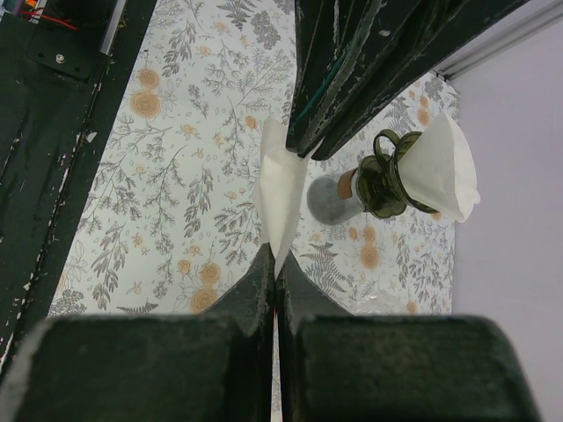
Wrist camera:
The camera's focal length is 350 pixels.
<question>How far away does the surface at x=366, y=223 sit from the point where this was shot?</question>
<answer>64.3cm.</answer>
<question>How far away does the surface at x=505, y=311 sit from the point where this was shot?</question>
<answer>63.6cm.</answer>
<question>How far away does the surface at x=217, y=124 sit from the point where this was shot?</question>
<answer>53.2cm.</answer>
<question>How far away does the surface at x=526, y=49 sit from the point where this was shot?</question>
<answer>72.9cm.</answer>
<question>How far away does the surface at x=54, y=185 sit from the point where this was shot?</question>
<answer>41.4cm.</answer>
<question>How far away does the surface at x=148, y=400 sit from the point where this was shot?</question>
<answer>2.9cm.</answer>
